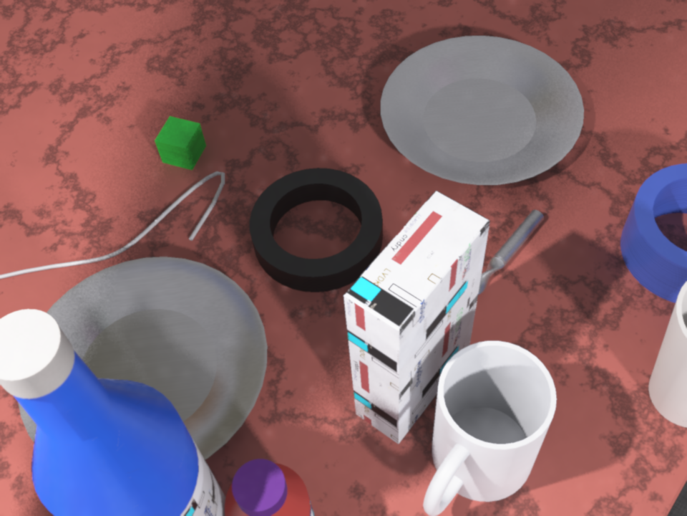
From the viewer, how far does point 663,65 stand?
789 mm

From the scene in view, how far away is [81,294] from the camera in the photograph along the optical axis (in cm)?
66.4

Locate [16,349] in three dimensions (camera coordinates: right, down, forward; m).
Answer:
(-0.124, 0.035, 0.315)

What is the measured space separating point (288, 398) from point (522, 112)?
34.3 cm

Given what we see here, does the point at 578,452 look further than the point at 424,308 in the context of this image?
Yes

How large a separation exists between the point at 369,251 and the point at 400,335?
0.684ft

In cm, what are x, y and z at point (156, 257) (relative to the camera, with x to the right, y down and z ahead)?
(-15.2, 0.0, 67.7)

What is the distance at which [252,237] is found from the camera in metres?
0.676

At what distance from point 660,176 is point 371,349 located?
1.005ft

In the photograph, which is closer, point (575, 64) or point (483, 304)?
point (483, 304)

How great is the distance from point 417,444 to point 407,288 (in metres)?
0.176

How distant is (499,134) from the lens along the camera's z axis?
0.748 m

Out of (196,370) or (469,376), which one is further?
(196,370)

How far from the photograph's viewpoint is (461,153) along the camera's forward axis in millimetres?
738

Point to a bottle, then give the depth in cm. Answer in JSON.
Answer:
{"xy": [267, 491], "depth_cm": 46.7}

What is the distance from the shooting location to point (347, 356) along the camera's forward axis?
64.0 centimetres

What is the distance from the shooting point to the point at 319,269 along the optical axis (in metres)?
0.656

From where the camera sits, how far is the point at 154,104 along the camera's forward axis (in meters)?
0.796
